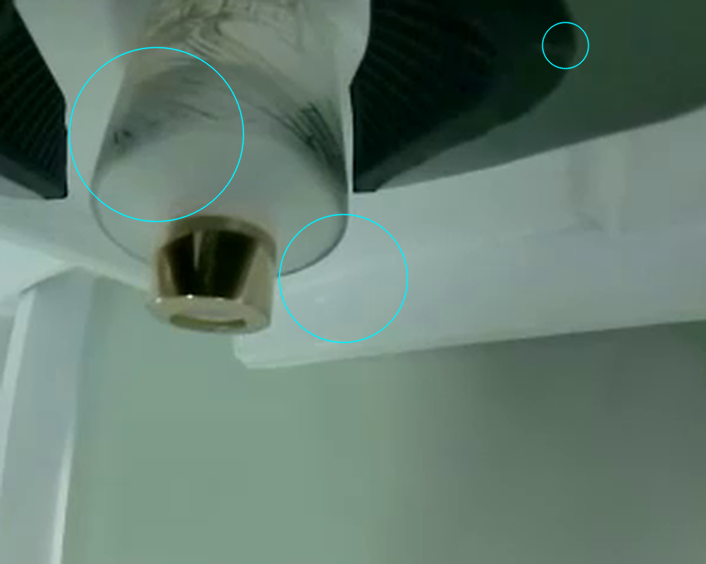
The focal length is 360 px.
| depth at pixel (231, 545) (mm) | 403 |
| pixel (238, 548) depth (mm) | 397 |
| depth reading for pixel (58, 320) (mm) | 806 |
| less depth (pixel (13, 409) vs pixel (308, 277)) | pixel (308, 277) |
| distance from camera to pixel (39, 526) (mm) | 571 |
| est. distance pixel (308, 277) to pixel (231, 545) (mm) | 403 |
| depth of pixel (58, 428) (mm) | 714 |
